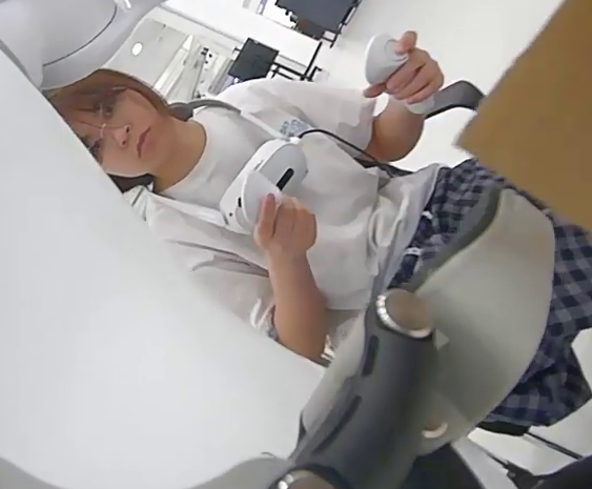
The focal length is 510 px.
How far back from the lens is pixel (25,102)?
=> ~24 cm
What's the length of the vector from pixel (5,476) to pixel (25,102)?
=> ~23 cm
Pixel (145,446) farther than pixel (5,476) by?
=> ~20 cm
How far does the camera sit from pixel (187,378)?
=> ~27 cm
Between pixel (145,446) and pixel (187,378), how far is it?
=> ~4 cm
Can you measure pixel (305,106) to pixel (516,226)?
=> ~71 cm
